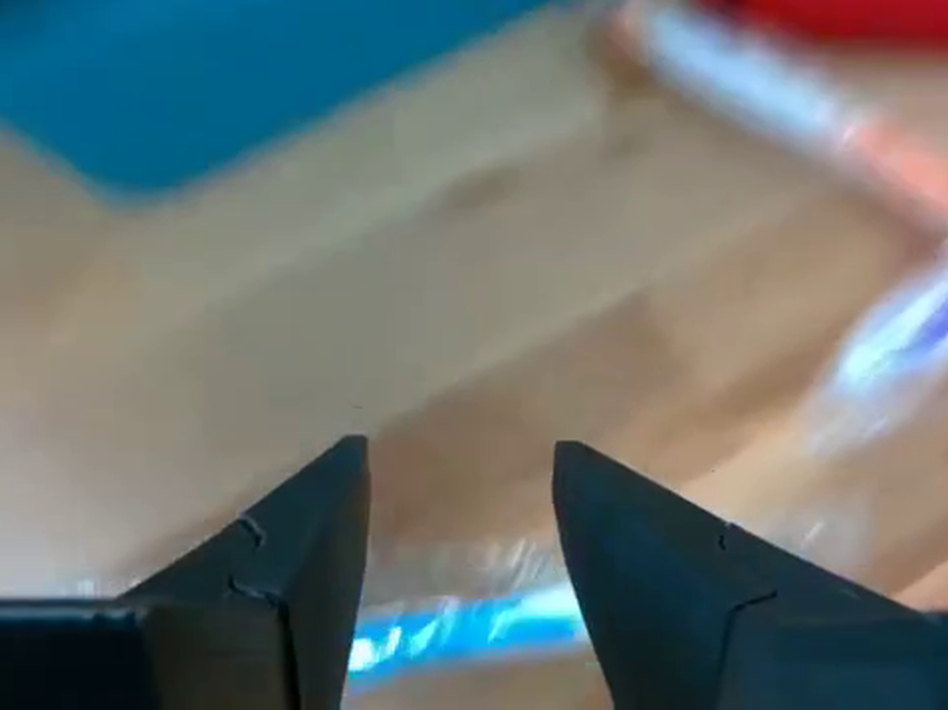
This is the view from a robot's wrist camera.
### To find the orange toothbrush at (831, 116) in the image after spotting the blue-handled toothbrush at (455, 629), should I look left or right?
right

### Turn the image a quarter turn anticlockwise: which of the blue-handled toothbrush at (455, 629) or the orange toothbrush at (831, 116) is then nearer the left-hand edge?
the orange toothbrush

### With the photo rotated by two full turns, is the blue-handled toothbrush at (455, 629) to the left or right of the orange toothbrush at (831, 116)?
left

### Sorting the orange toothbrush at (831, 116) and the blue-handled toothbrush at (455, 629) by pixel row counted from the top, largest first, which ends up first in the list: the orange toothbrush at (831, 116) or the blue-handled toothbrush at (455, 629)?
the blue-handled toothbrush

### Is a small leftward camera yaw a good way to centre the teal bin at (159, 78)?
yes

